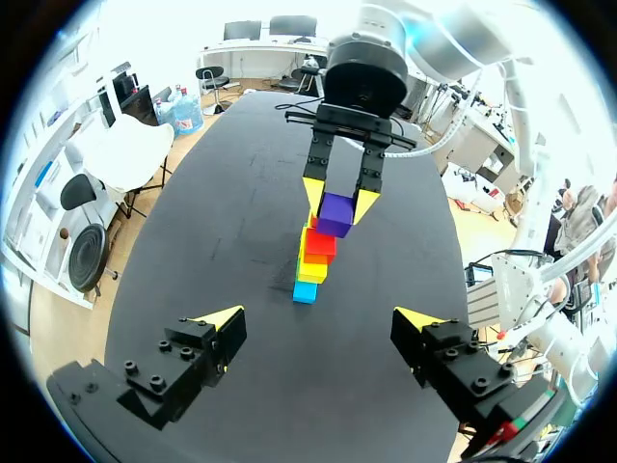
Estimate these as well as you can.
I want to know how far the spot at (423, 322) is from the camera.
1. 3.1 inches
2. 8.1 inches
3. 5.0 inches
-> 1.
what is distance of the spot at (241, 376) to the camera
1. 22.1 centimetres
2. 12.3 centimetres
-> 1.
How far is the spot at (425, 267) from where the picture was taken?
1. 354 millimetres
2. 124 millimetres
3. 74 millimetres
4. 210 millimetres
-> 1.
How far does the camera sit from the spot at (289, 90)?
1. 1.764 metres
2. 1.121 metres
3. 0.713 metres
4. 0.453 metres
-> 1.
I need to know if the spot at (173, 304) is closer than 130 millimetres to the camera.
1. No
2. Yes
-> 1.
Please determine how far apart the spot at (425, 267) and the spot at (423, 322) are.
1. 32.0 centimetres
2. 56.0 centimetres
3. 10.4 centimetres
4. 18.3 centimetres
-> 1.
